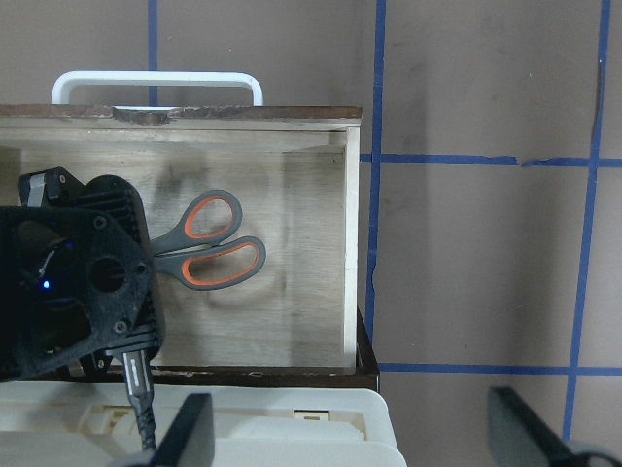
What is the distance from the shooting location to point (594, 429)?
528 mm

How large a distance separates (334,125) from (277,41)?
200mm

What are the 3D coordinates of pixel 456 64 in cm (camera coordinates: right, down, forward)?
(15.0, -17.8, 48.2)

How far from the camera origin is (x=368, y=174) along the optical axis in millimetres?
497

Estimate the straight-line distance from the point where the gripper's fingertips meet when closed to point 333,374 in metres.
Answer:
0.151

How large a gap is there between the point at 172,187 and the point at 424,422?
390 millimetres

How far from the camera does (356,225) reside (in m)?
0.342

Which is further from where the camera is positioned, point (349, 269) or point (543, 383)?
point (543, 383)

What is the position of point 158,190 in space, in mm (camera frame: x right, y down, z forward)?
(-138, -35, 392)

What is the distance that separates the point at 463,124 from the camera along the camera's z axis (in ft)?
1.605

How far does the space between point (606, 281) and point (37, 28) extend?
0.689 meters

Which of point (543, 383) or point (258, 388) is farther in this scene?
point (543, 383)

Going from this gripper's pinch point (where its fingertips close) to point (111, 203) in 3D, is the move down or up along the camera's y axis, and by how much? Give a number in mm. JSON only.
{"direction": "up", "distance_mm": 73}

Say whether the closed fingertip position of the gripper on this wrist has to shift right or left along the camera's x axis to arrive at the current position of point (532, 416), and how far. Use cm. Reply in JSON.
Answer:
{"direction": "right", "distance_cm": 4.8}

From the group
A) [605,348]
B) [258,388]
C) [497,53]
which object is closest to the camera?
[258,388]

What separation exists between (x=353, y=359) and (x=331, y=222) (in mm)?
116

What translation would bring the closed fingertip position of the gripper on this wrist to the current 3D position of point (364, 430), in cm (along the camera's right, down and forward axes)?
(1.7, 5.6, 10.1)

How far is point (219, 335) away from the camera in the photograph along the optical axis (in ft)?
1.284

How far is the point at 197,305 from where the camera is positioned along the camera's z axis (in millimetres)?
391

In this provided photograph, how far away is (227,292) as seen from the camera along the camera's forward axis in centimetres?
39.0

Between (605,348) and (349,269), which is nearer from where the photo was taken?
(349,269)

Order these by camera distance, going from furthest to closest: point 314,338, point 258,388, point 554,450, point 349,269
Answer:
1. point 314,338
2. point 349,269
3. point 258,388
4. point 554,450

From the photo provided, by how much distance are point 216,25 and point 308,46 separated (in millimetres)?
101

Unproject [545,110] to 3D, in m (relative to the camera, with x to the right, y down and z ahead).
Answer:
(0.249, -0.130, 0.487)

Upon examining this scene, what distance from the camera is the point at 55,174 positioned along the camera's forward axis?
0.255 metres

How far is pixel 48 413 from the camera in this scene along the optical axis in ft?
0.894

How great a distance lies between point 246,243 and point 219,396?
5.25 inches
